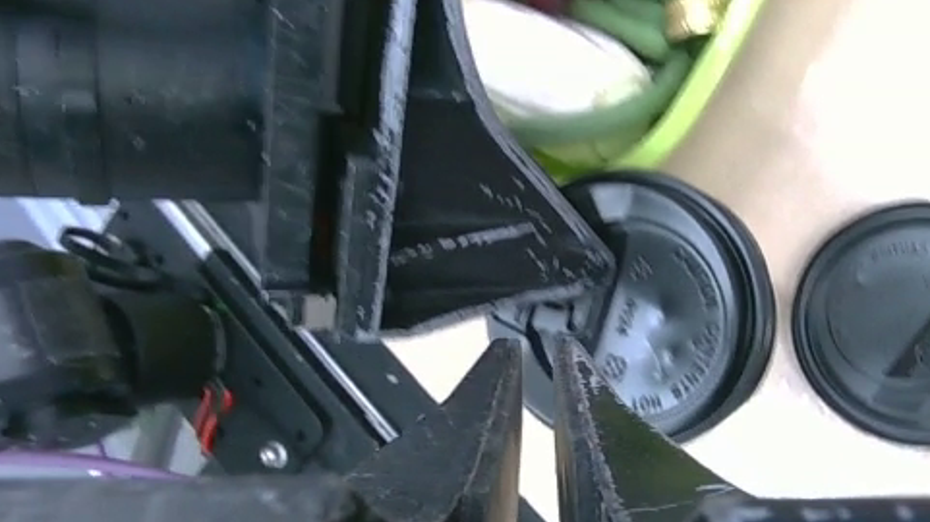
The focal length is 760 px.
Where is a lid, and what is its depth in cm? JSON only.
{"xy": [927, 314], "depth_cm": 29.1}
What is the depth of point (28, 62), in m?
0.142
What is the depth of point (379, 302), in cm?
18.0
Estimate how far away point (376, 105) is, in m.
0.161
